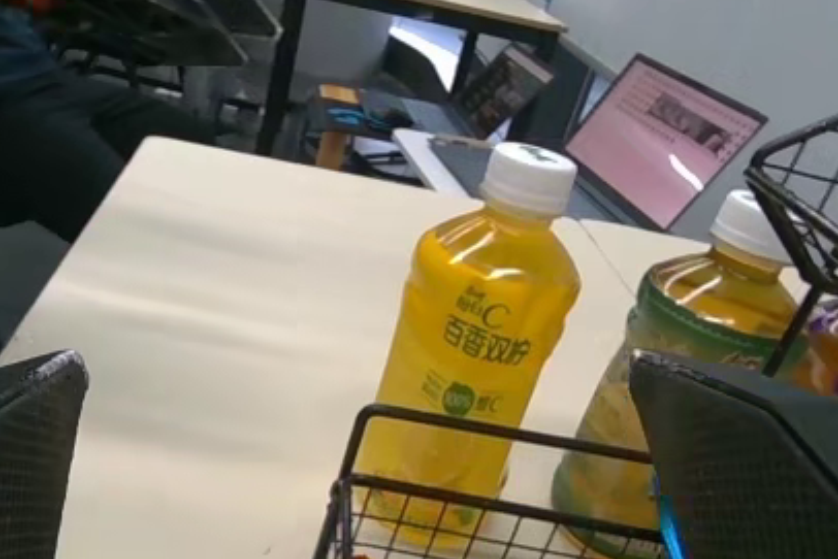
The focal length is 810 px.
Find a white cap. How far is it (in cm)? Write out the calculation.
Location: (529, 178)
Edge pixels: (487, 167), (570, 191)
Apparent size = √((570 − 487)² + (191 − 167)²) = 86 px
Real size ≈ 3.1 cm
Depth = focal length × real size / apparent size = 810 × 3.1 / 86 = 29.2 cm
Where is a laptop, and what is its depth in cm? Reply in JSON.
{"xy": [661, 133], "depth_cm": 125.7}
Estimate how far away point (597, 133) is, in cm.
138.5
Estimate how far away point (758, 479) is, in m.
0.077
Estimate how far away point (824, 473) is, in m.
0.070
